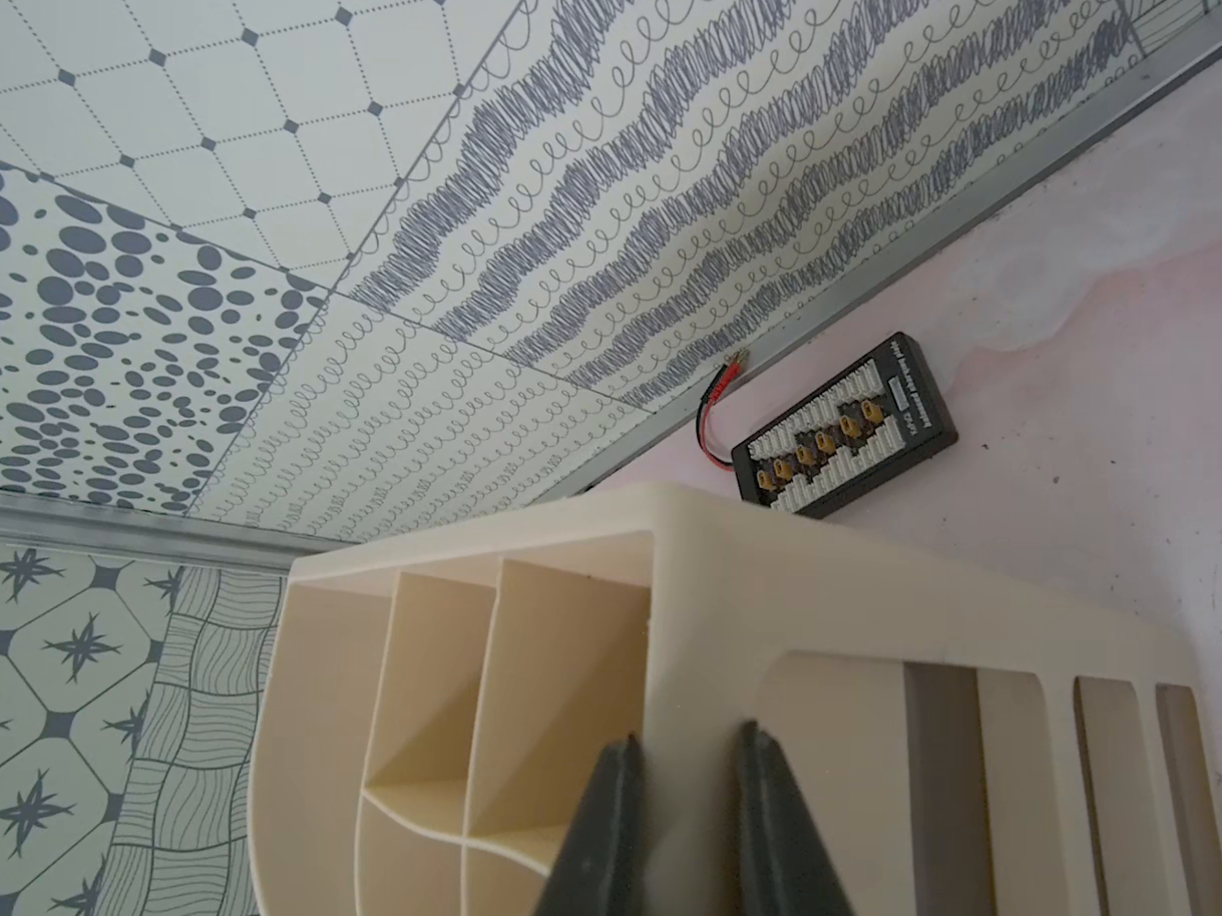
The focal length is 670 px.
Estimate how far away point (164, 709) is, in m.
0.60
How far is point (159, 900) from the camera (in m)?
0.55
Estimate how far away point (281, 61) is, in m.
0.31
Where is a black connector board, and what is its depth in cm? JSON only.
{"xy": [866, 426], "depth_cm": 39.8}
